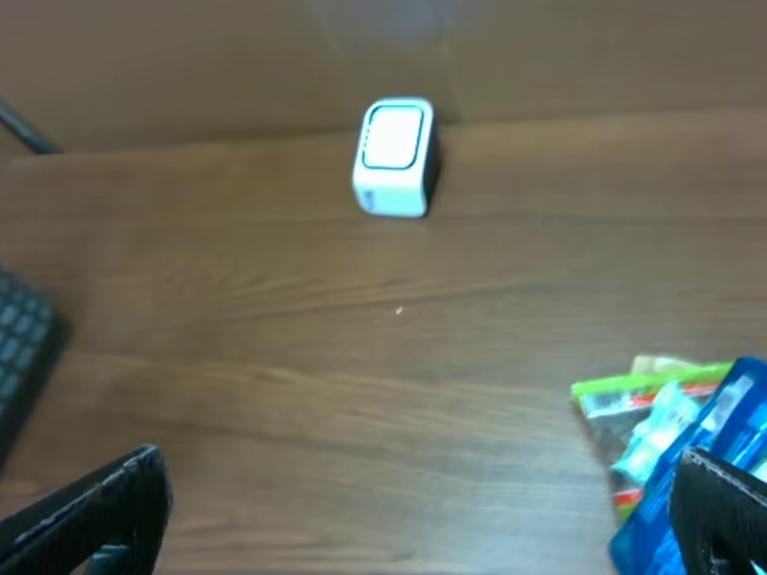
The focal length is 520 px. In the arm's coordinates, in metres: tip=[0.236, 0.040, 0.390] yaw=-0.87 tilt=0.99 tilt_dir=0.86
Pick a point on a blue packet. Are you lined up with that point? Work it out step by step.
Blue packet: pixel (750, 412)
Where the gripper would land if lowered straight down: (528, 568)
Offset right in the image: about 0.168 m
Offset up in the image: about 0.092 m
Image right, in the arm's axes = (cos(yaw), sin(yaw)) = (cos(-0.87), sin(-0.87)) = (0.645, -0.764)
Image up, in the arm's axes = (-sin(yaw), cos(yaw)) = (0.764, 0.645)
Move = offset right * image right + offset up * image up = 0.168 * (0.645, -0.764) + 0.092 * (0.764, 0.645) = (0.179, -0.069) m
Goal = tip + move = (0.236, 0.040) + (0.179, -0.069) = (0.415, -0.029) m
Length of the move = sqrt(0.179^2 + (-0.069)^2) = 0.192 m
Lined up (within 0.02 m)? 0.192 >= 0.02, so no
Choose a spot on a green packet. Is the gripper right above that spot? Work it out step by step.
Green packet: pixel (615, 398)
Where the gripper would land if lowered straight down: (528, 568)
Offset right in the image: about 0.088 m
Offset up in the image: about 0.128 m
Image right, in the arm's axes = (cos(yaw), sin(yaw)) = (cos(-0.87), sin(-0.87)) = (0.645, -0.764)
Image up, in the arm's axes = (-sin(yaw), cos(yaw)) = (0.764, 0.645)
Move = offset right * image right + offset up * image up = 0.088 * (0.645, -0.764) + 0.128 * (0.764, 0.645) = (0.155, 0.015) m
Goal = tip + move = (0.236, 0.040) + (0.155, 0.015) = (0.391, 0.055) m
Length of the move = sqrt(0.155^2 + 0.015^2) = 0.156 m
Lined up (within 0.02 m)? 0.156 >= 0.02, so no
